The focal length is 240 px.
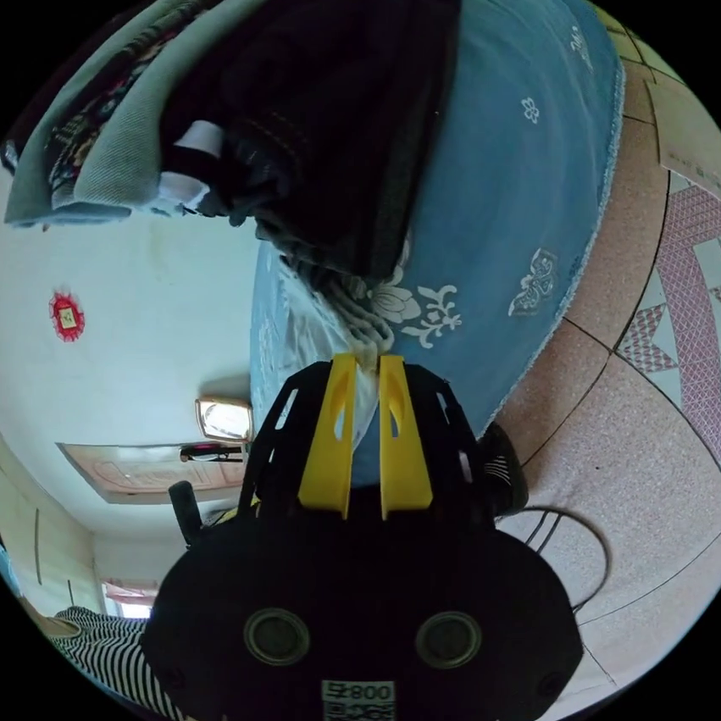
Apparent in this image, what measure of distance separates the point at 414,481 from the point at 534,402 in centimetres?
80.2

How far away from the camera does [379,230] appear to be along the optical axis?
154 mm

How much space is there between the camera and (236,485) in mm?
2480

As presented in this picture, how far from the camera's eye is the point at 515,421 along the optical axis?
69.8cm

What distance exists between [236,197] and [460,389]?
0.334 m

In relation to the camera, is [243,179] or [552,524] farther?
[552,524]

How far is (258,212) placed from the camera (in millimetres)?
141

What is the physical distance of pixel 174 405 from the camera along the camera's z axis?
56.04 inches

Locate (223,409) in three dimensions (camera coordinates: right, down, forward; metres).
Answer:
(-0.981, 0.347, 1.515)

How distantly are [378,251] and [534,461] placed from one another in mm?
849

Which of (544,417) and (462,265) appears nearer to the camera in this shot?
(462,265)

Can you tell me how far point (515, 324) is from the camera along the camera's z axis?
29.6cm

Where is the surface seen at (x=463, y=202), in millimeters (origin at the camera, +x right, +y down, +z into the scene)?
(92, -143, 174)

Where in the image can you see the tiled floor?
(676, 424)

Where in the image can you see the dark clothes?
(329, 101)

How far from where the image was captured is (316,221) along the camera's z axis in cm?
14.4

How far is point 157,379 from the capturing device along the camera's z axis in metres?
1.249

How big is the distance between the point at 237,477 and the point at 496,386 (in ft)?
9.624

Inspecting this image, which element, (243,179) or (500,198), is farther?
(500,198)
